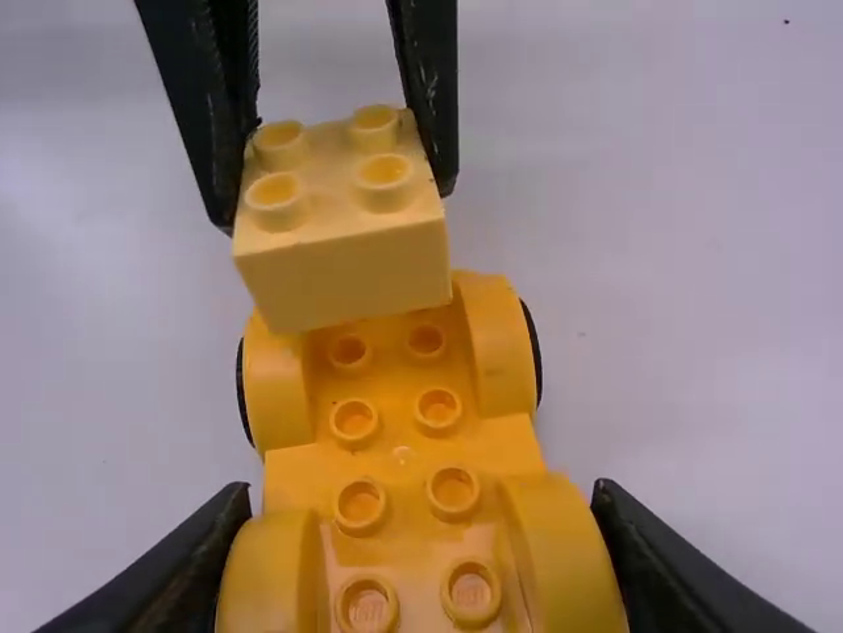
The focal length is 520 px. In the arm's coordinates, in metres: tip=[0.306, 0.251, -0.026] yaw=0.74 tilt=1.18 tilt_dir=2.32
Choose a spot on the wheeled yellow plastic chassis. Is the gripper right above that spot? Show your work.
Wheeled yellow plastic chassis: pixel (399, 441)
Going straight down, the gripper lands at: (426, 512)
Error right in the image ~ -0.005 m
Error up in the image ~ 0.010 m
Image right, in the arm's axes = (cos(yaw), sin(yaw)) = (cos(0.74), sin(0.74)) = (0.738, 0.674)
Image up, in the arm's axes = (-sin(yaw), cos(yaw)) = (-0.674, 0.738)
Move = error right * image right + error up * image up = -0.005 * (0.738, 0.674) + 0.010 * (-0.674, 0.738) = (-0.010, 0.004) m
Target = tip + move = (0.306, 0.251) + (-0.010, 0.004) = (0.296, 0.255) m
Distance to move = sqrt((-0.010)**2 + 0.004**2) = 0.011 m
Lined up (within 0.02 m)? 0.011 < 0.02, so yes
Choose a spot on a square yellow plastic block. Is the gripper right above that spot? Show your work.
Square yellow plastic block: pixel (351, 269)
Going straight down, the gripper lands at: (426, 512)
Error right in the image ~ -0.011 m
Error up in the image ~ 0.024 m
Image right, in the arm's axes = (cos(yaw), sin(yaw)) = (cos(0.74), sin(0.74)) = (0.738, 0.674)
Image up, in the arm's axes = (-sin(yaw), cos(yaw)) = (-0.674, 0.738)
Move = error right * image right + error up * image up = -0.011 * (0.738, 0.674) + 0.024 * (-0.674, 0.738) = (-0.024, 0.010) m
Target = tip + move = (0.306, 0.251) + (-0.024, 0.010) = (0.282, 0.261) m
Distance to move = sqrt((-0.024)**2 + 0.010**2) = 0.026 m
Lined up (within 0.02 m)? 0.026 >= 0.02, so no
